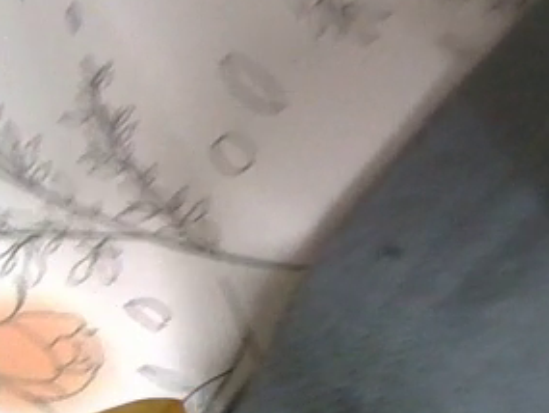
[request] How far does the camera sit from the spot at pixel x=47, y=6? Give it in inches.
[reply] 4.6 inches or so.
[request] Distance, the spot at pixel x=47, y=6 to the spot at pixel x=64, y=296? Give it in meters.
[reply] approx 0.046 meters
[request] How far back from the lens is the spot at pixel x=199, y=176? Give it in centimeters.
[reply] Roughly 12.1 centimeters from the viewpoint.
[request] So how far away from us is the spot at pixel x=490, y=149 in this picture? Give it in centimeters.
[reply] I'd estimate 11.6 centimeters.
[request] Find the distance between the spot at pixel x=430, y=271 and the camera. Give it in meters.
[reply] It's roughly 0.122 meters from the lens.
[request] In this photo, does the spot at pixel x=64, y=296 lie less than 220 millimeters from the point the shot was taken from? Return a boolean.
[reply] true
